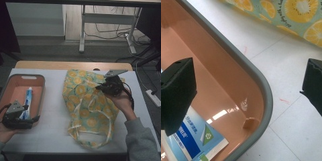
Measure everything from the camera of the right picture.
please estimate depth for the spot at <232, 59>
=> 0.131 m
please estimate depth for the spot at <202, 86>
=> 0.202 m
please estimate depth for the spot at <284, 46>
=> 0.250 m
please estimate depth for the spot at <307, 22>
=> 0.227 m
please estimate depth for the spot at <226, 123>
=> 0.178 m
please estimate depth for the spot at <190, 51>
=> 0.230 m
Tell me how far into the scene the spot at <260, 81> sits, measured from the camera.
=> 0.110 m
Length of the straight line joining the spot at <232, 59> and the spot at <190, 51>?
=> 0.126 m
